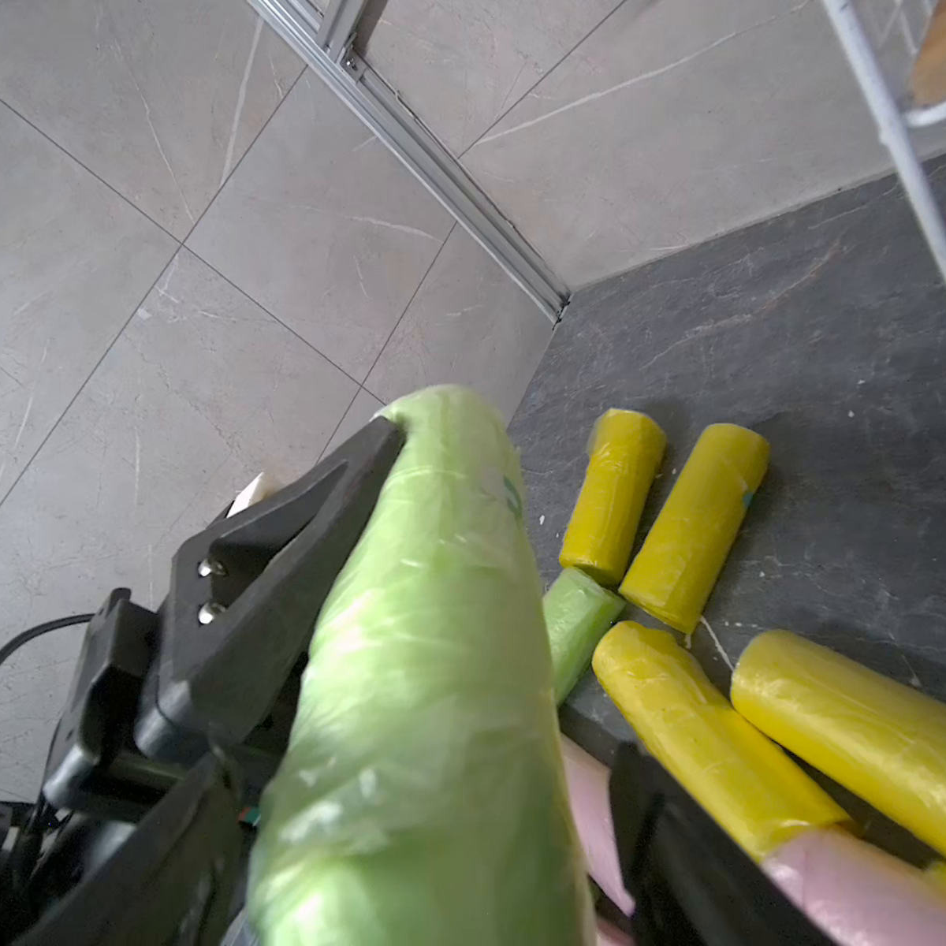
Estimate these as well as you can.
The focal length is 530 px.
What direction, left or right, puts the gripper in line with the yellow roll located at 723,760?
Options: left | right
right
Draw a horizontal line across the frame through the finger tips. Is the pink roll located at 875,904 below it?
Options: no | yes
yes
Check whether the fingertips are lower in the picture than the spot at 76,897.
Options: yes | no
no
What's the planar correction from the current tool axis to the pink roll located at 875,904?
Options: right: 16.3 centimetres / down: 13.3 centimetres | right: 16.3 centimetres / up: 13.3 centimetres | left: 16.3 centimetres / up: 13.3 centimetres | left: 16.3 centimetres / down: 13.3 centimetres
right: 16.3 centimetres / down: 13.3 centimetres
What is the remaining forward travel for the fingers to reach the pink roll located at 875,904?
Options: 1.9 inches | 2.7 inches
1.9 inches
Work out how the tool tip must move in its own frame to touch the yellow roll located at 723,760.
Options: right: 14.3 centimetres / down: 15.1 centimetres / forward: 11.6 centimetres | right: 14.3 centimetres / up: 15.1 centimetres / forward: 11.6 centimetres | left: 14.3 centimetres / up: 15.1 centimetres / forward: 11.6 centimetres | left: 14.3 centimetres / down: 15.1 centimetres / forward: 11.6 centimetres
right: 14.3 centimetres / down: 15.1 centimetres / forward: 11.6 centimetres
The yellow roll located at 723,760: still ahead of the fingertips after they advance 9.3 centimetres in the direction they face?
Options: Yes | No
Yes
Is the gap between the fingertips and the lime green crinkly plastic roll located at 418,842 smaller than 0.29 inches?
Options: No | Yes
No
